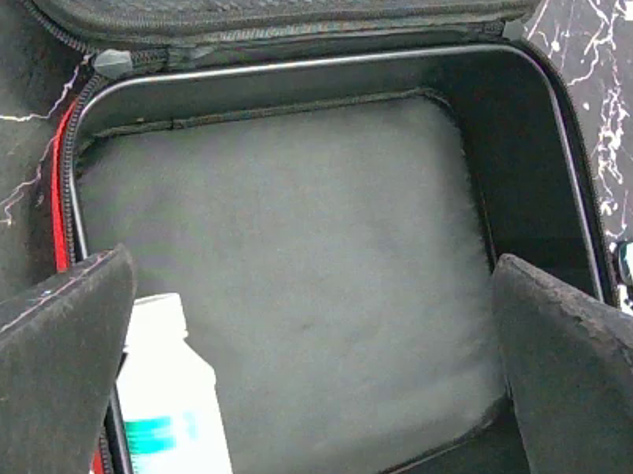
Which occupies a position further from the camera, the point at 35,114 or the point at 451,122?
the point at 451,122

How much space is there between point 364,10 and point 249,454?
0.729 ft

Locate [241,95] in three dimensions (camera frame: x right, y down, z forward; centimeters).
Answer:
(-3.6, -6.8, 29.1)

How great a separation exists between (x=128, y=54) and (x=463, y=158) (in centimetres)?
22.9

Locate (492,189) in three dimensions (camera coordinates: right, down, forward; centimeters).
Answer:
(10.6, -2.9, 37.2)

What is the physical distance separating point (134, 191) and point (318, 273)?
4.19 inches

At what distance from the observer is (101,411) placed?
0.133 m

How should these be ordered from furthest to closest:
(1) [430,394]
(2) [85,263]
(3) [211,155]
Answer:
1. (1) [430,394]
2. (3) [211,155]
3. (2) [85,263]

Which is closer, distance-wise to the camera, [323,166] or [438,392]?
[323,166]

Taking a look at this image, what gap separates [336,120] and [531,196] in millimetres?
118

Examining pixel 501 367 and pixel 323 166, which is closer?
pixel 323 166

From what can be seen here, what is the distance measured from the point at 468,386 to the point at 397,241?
9.9cm

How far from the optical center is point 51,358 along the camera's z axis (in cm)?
10.7

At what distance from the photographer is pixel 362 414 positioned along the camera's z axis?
1.141 feet

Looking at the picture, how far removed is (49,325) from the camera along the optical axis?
10.6 cm

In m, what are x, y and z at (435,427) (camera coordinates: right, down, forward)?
(0.069, 0.110, 0.367)

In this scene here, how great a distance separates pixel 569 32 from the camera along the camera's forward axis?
43.7 centimetres

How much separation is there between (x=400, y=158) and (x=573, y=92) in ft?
0.535

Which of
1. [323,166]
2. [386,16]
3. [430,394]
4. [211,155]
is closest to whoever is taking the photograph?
[386,16]

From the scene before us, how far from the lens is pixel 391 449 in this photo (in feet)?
1.162

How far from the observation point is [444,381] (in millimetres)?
370

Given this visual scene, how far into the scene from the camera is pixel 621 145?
1.477 feet

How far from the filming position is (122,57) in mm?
219
